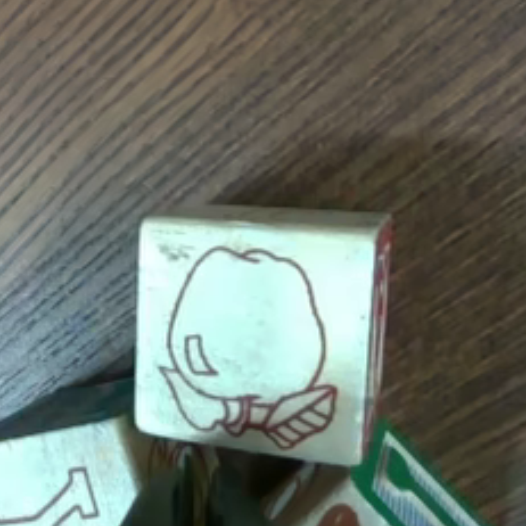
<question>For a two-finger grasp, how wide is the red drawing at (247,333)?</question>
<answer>approx. 2.0 cm</answer>
